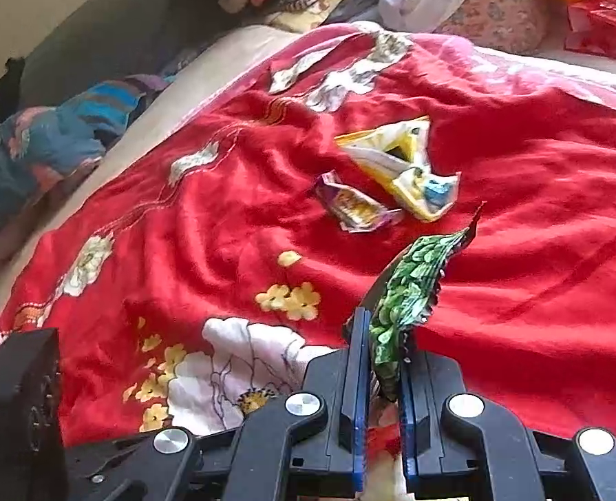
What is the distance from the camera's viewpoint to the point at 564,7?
43.15 inches

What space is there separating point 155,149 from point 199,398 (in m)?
0.613

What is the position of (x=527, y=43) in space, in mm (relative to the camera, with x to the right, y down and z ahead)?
(738, -717, 1188)

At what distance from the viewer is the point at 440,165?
0.301 meters

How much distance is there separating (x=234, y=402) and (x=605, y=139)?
304 millimetres

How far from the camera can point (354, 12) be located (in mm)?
1484

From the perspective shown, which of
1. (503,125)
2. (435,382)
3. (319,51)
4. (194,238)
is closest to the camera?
(435,382)

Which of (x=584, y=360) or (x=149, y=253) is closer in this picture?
(x=584, y=360)

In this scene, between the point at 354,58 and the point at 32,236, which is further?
the point at 32,236

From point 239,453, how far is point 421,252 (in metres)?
0.073

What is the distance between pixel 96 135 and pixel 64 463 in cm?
151.0

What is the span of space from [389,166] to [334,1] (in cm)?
150.7

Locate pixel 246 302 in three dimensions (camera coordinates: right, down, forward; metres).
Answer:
(-0.046, 0.039, 0.311)

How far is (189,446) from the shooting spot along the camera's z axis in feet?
0.241

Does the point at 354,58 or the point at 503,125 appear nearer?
the point at 503,125

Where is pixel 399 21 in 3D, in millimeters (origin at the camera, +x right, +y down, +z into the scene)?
(304, -820, 1329)

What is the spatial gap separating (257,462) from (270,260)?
25.7 centimetres

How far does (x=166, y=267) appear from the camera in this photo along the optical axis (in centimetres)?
40.1

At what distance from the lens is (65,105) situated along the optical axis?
4.768ft

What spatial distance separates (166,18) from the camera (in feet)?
6.104

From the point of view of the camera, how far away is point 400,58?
445mm

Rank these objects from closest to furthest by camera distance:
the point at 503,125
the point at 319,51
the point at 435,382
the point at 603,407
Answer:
the point at 435,382 → the point at 603,407 → the point at 503,125 → the point at 319,51

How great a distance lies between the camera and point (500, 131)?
0.276 metres
